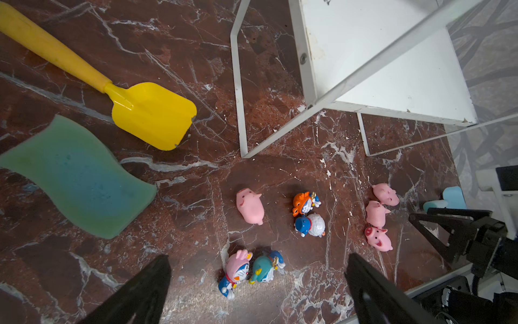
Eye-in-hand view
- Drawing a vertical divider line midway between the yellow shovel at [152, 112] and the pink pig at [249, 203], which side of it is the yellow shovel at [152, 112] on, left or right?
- Left.
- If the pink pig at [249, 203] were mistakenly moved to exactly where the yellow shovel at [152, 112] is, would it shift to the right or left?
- Left.
